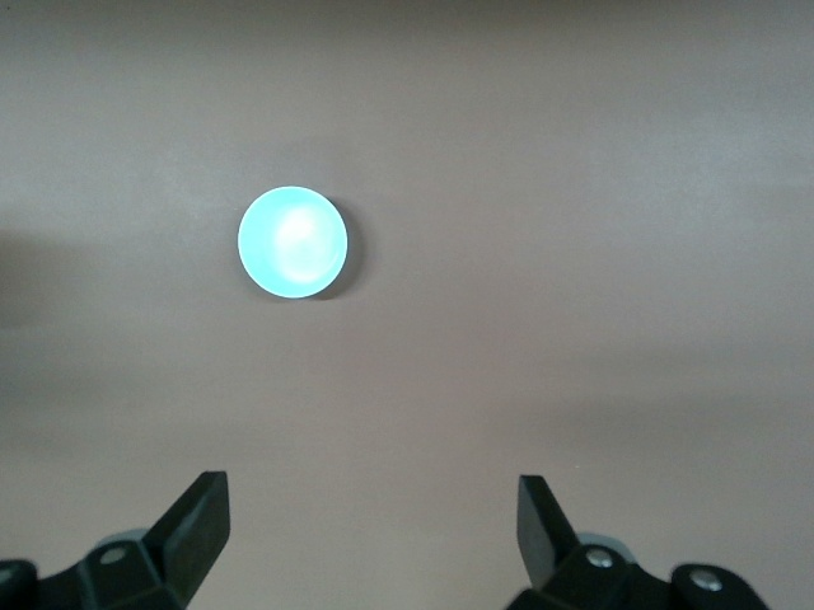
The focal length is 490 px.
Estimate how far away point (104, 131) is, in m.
0.57
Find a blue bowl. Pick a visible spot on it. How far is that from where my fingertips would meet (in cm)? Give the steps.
Where the fingertips would meet: at (377, 486), depth ≈ 16.4 cm
Blue bowl: at (293, 242), depth ≈ 56.4 cm
Ahead = object depth - fingertip depth = 56.4 - 16.4 = 40.0 cm
Right of the fingertips ≈ -12.3 cm
Down from the fingertips ≈ -13.4 cm
Straight-line distance = √(ahead² + right² + down²) = √(40.0² + (-12.3)² + (-13.4)²) = 43.9 cm
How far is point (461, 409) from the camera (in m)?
0.59
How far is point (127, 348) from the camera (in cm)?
59.8
